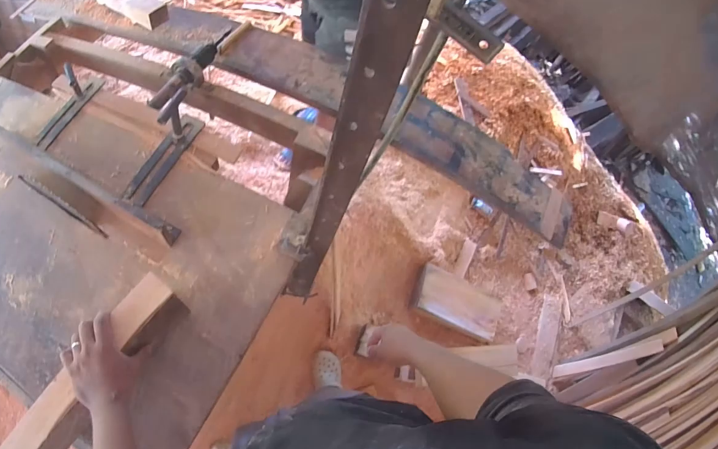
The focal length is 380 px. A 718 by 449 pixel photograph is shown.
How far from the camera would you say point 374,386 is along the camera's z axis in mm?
1438

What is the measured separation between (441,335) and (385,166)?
32.39 inches

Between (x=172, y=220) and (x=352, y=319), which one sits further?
(x=352, y=319)

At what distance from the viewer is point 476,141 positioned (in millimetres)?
1101

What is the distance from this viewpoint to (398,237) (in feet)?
5.20

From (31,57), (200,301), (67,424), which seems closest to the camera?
(67,424)

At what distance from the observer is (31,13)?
1.02 meters

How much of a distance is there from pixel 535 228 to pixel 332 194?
2.586 ft

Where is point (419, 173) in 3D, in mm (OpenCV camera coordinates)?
(297, -243, 1790)

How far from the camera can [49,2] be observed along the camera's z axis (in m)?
1.04

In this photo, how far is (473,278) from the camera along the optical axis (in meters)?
1.79

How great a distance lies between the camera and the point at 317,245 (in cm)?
66.4

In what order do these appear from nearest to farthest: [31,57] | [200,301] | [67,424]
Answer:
[67,424] < [200,301] < [31,57]

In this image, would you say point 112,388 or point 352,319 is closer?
point 112,388

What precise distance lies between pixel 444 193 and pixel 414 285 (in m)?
0.48

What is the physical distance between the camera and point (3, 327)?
1.594ft

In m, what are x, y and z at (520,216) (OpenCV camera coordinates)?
(0.484, -0.030, 1.045)

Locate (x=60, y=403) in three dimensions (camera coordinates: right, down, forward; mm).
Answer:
(-416, 260, 367)

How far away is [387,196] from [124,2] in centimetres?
131.5

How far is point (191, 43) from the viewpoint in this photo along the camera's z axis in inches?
40.99

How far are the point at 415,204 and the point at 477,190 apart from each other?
27.22 inches

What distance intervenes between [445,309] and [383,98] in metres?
1.35
